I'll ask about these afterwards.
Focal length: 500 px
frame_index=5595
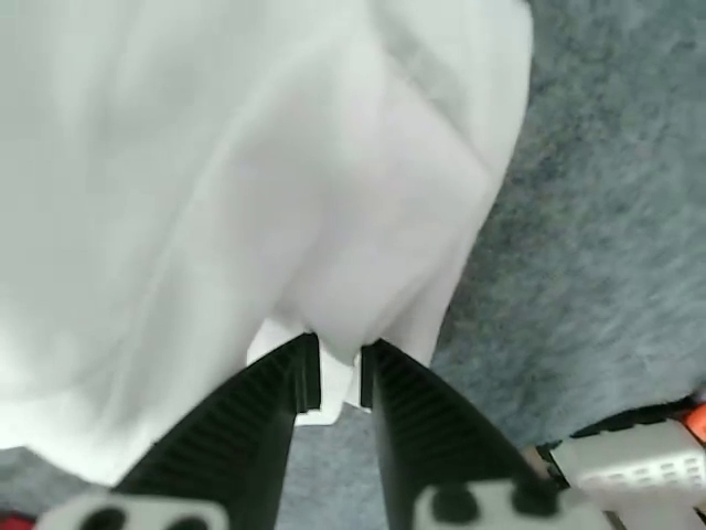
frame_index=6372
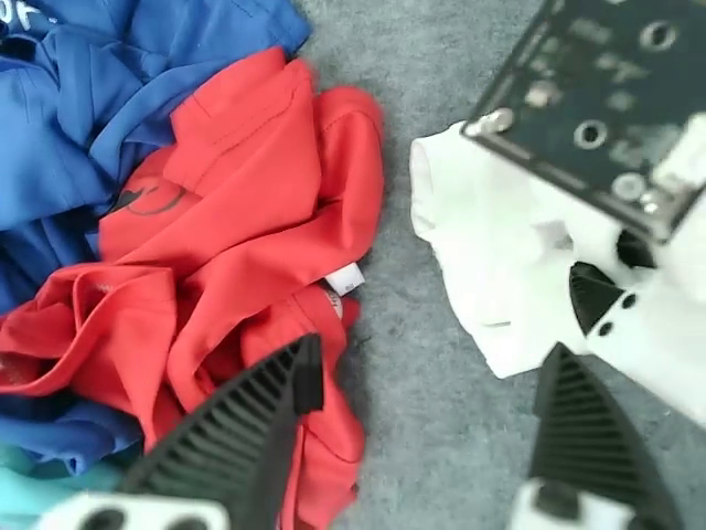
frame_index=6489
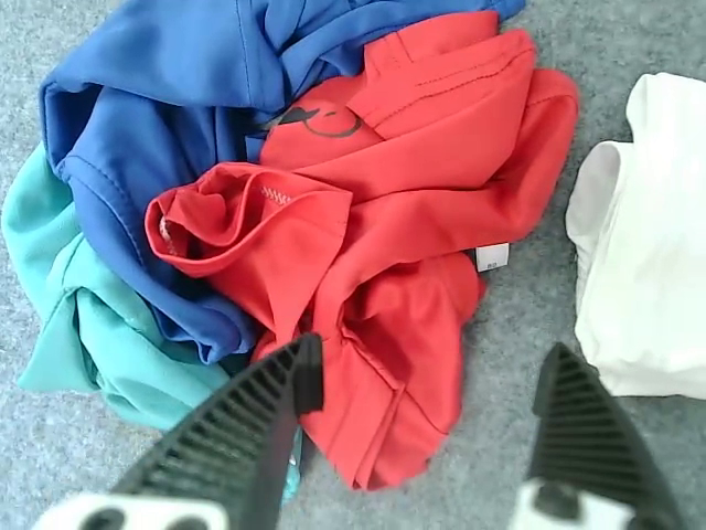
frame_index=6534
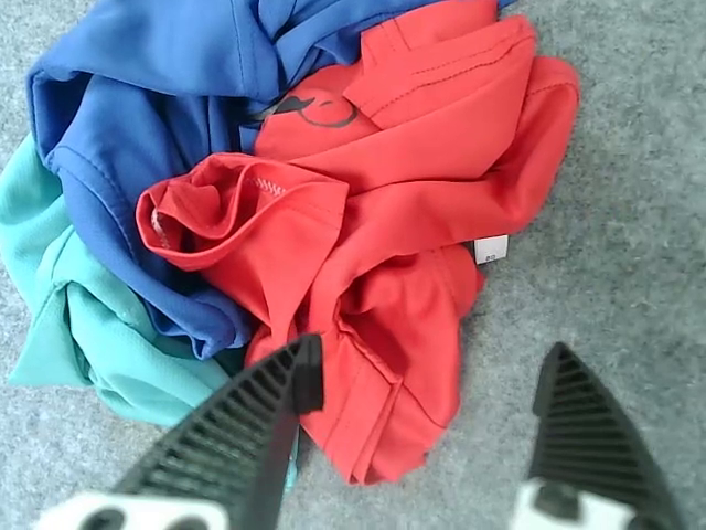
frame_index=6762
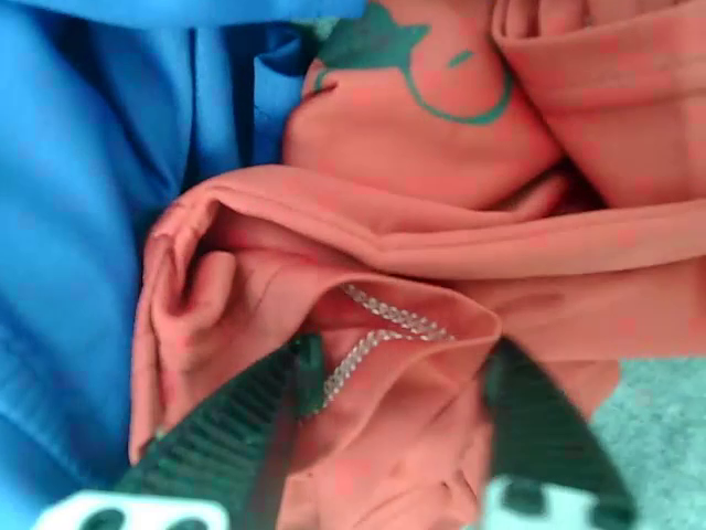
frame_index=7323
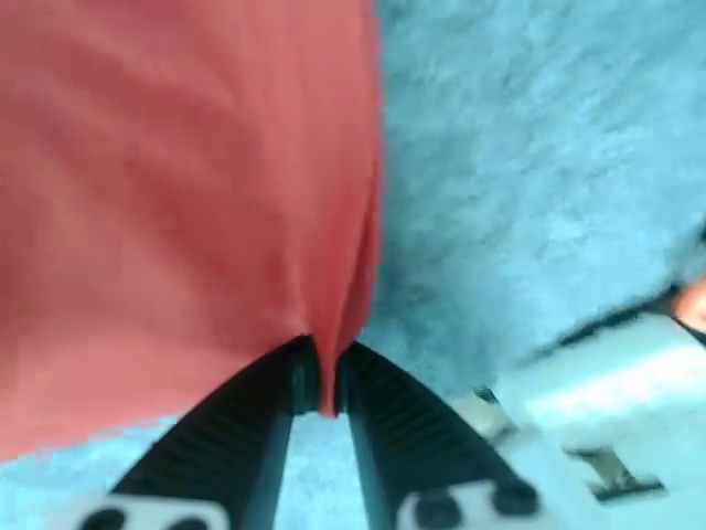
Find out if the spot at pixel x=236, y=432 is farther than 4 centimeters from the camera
Yes.

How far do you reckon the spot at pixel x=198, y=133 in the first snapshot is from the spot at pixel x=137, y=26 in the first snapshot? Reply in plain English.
Somewhere around 3 centimeters.

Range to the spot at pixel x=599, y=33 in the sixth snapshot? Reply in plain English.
That's 10 centimeters.

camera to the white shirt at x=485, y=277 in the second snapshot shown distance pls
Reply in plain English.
It's 23 centimeters away.

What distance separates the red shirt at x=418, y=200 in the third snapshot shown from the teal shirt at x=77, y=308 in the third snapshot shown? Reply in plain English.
roughly 14 centimeters

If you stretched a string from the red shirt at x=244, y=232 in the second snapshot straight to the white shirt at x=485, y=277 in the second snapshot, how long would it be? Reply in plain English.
approx 11 centimeters

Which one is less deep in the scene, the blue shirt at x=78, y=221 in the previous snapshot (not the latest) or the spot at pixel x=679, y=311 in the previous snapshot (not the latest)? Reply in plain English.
The blue shirt at x=78, y=221 in the previous snapshot (not the latest), it seems.

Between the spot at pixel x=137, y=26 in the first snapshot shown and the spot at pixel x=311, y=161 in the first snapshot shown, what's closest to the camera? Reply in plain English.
Looks like the spot at pixel x=137, y=26 in the first snapshot shown.

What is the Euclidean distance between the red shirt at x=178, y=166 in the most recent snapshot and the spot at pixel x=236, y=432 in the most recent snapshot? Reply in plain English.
I'd say 5 centimeters.

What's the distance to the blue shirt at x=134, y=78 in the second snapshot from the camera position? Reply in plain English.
I'd estimate 24 centimeters.

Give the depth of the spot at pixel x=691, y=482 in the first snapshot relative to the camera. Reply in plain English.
The depth is 21 centimeters.

